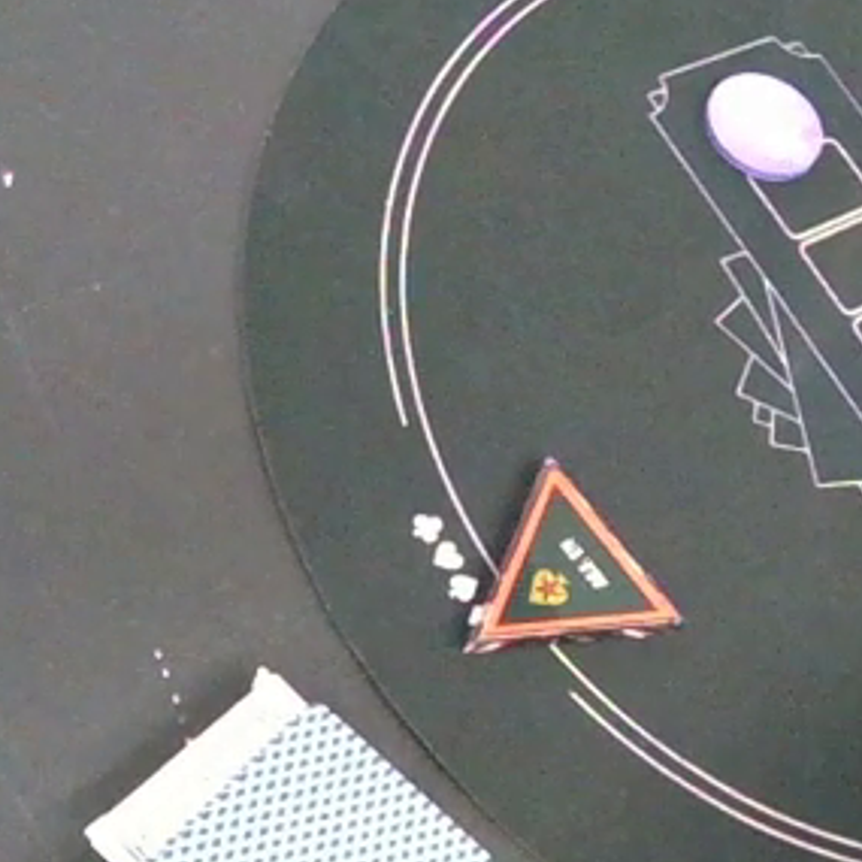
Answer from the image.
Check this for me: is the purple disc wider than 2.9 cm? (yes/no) yes
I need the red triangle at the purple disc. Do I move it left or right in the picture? right
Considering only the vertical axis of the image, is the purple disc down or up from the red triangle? up
